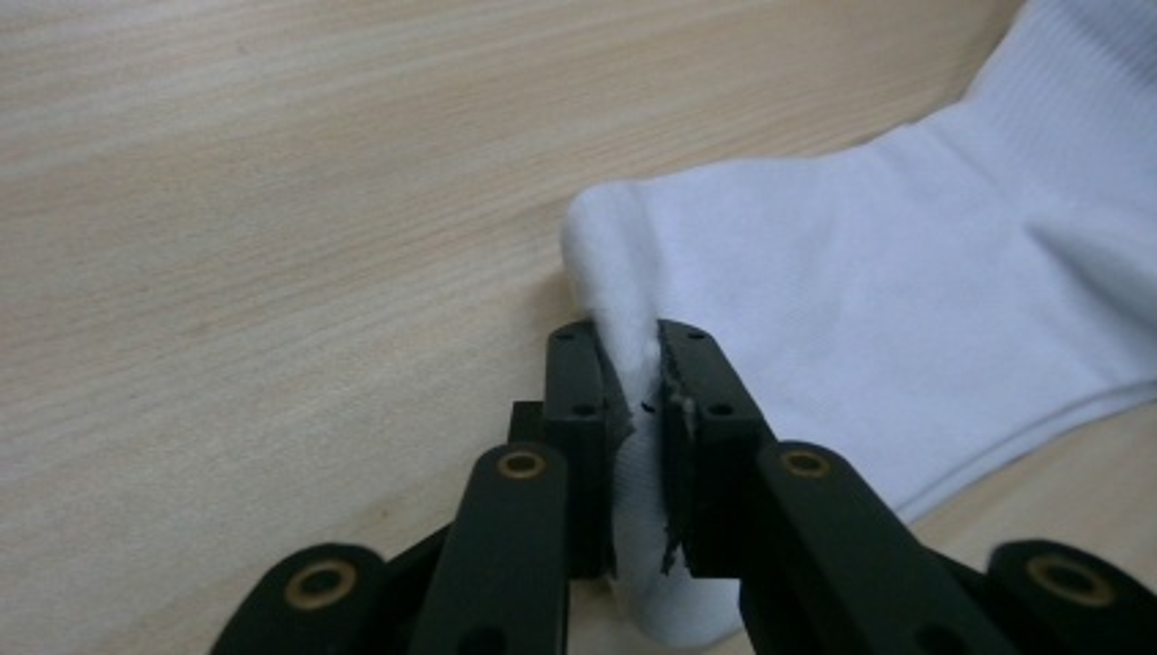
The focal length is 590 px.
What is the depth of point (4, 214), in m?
0.10
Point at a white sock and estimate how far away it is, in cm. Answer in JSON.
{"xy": [912, 274], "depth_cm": 14.4}
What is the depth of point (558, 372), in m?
0.09
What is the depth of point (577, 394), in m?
0.08
